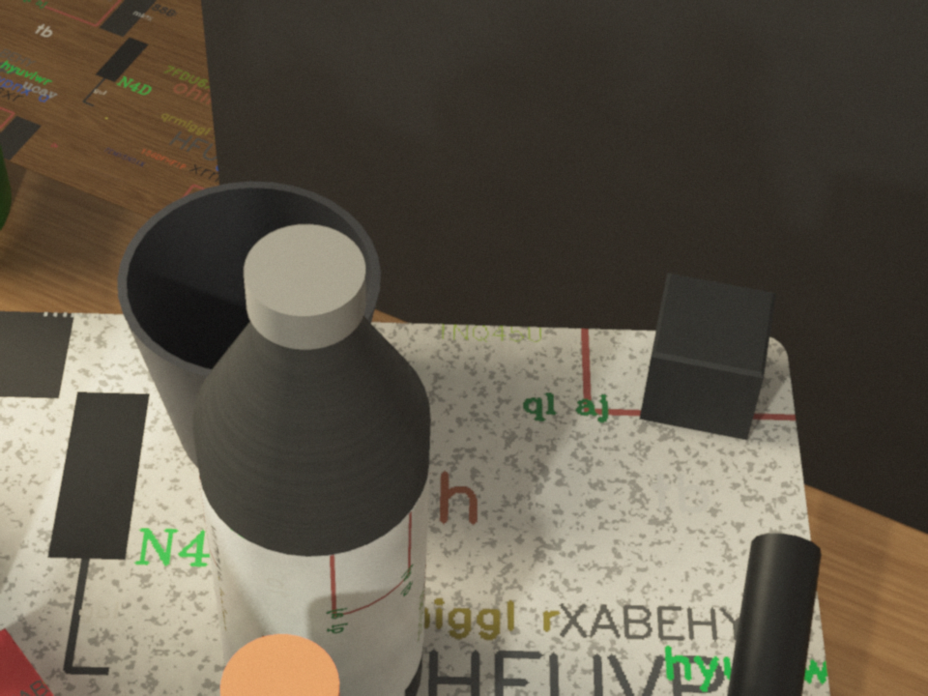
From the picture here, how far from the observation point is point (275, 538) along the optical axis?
0.492 metres

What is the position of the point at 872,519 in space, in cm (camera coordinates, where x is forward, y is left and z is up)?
(65.6, -14.6, -6.1)

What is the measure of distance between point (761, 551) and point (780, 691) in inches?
1.78

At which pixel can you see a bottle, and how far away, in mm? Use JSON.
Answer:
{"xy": [317, 469], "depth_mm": 476}

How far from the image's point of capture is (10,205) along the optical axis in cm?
73.4

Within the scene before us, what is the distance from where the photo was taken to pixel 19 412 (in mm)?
672

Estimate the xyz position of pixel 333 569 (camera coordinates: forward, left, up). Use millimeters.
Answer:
(504, 36, -61)

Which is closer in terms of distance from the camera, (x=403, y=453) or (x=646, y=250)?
(x=403, y=453)

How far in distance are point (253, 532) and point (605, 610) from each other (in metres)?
0.175

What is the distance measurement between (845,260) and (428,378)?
43.8 centimetres

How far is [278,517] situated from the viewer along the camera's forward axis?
48.4cm

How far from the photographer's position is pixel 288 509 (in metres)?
0.481

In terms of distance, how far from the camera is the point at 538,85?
1.066 metres

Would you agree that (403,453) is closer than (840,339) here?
Yes

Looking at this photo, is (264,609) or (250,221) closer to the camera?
(264,609)

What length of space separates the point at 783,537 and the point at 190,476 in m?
0.218

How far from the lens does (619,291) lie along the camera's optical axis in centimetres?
116.5

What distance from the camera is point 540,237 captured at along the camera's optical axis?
1.162m
